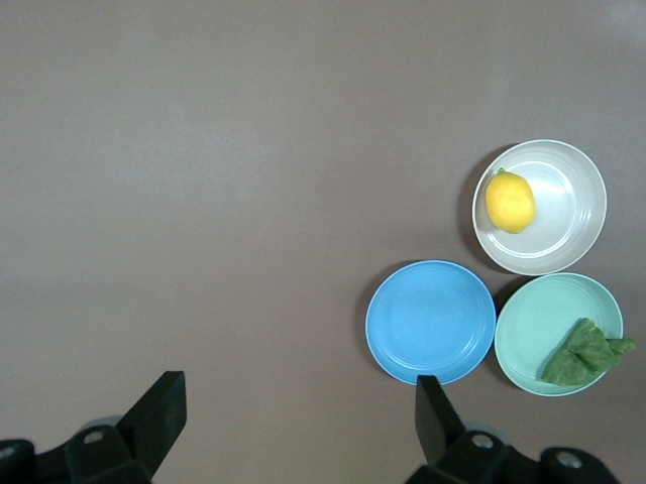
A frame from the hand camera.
Quick check: width of the lemon @ (510,202), in meters? Tell me briefly.

Best guess: 0.070 metres.

What depth does the camera see the lemon @ (510,202) at, in meters? Answer in a sentence.

It's 0.524 metres away.

What's the camera depth reading for the mint green plate @ (537,318), in meters? Answer in a sentence.

It's about 0.606 metres away.

